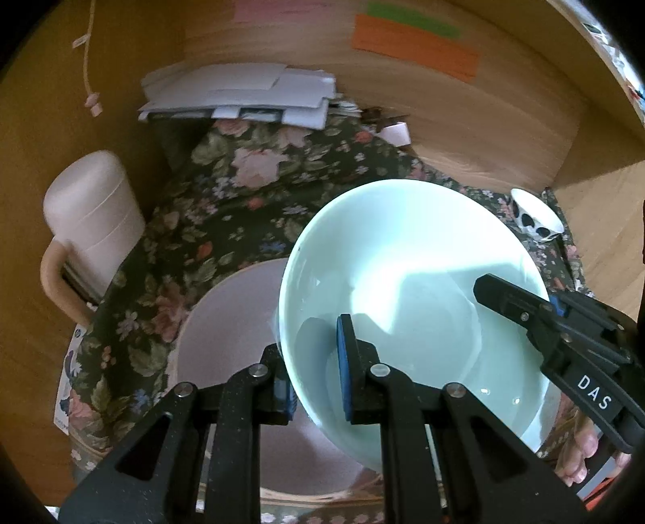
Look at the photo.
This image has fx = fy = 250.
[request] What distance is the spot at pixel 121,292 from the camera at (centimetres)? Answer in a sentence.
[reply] Relative to the camera, the spot at pixel 121,292 sits at a depth of 14.8 centimetres.
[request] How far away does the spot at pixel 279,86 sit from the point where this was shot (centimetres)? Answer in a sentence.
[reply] The camera sees the spot at pixel 279,86 at a depth of 21.8 centimetres.
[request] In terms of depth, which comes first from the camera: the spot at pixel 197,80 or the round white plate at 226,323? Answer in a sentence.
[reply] Between the round white plate at 226,323 and the spot at pixel 197,80, the nearer to the camera turns out to be the round white plate at 226,323.
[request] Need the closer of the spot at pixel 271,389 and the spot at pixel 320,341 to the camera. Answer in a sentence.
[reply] In the comparison between the spot at pixel 271,389 and the spot at pixel 320,341, the closer to the camera is the spot at pixel 271,389.
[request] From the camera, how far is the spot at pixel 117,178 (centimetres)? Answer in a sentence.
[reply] The image puts the spot at pixel 117,178 at a depth of 13.1 centimetres.
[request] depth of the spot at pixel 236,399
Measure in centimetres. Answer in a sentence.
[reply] The spot at pixel 236,399 sits 6.2 centimetres from the camera.
